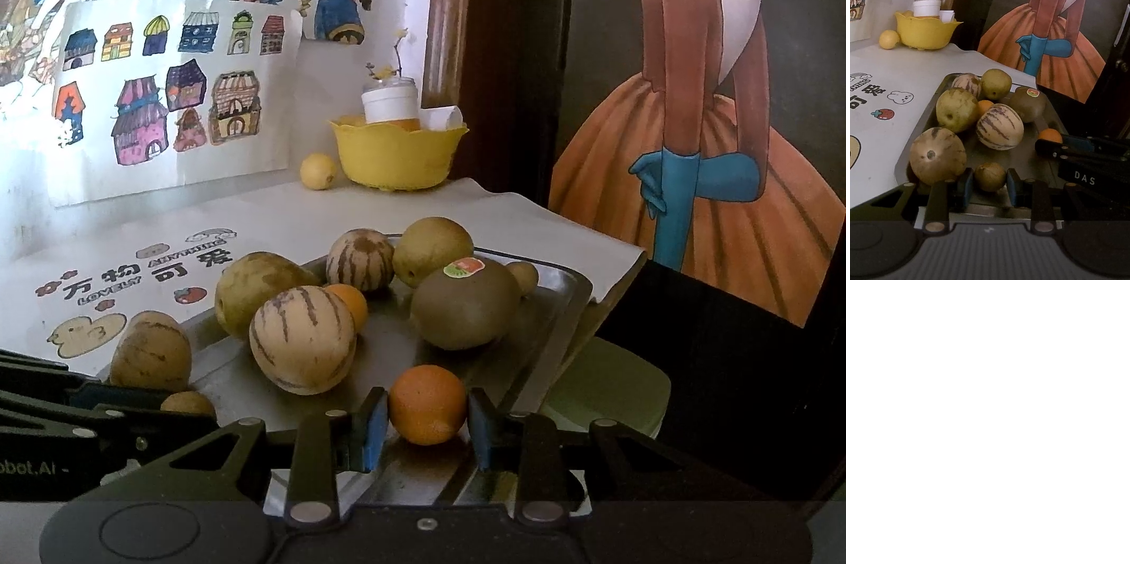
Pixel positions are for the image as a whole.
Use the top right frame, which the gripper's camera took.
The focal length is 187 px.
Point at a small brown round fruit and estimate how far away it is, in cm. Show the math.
Pixel: (989, 176)
Edge pixels: (990, 162), (990, 192)
Span in pixels = 192 - 162 = 30 px
Physical span: about 2.6 cm
Distance = focal length * physical span / span in pixels = 187 * 2.6 / 30 = 16.2 cm
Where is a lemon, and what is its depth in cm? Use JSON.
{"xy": [888, 39], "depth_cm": 40.2}
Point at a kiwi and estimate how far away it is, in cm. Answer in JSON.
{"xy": [1027, 107], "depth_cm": 26.3}
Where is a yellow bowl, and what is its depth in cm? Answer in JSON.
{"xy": [923, 32], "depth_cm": 43.0}
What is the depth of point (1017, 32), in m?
0.745
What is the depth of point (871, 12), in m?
0.347
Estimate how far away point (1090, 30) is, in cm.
67.2
